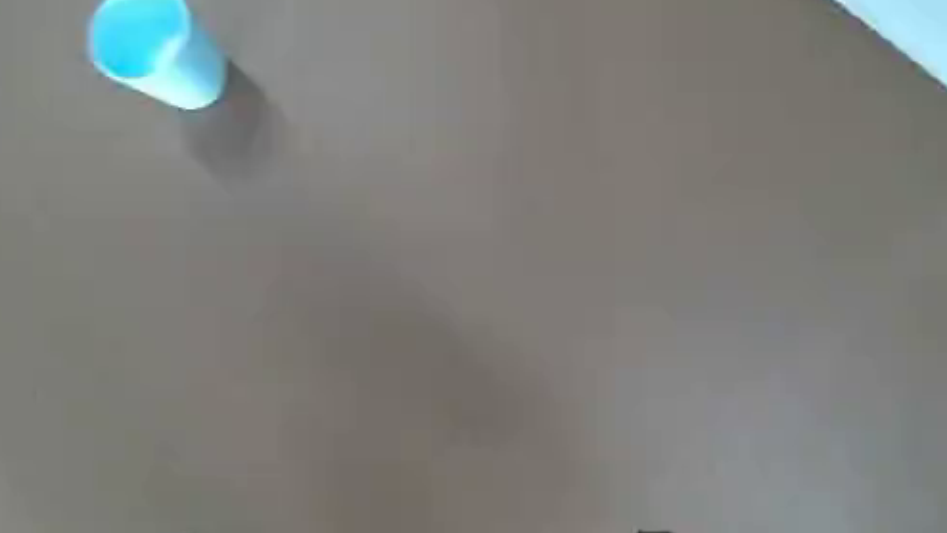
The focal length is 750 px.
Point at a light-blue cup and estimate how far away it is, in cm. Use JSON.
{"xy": [148, 45], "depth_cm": 57.6}
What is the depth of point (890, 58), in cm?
52.0
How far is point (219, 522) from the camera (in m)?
0.547
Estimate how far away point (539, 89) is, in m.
0.563
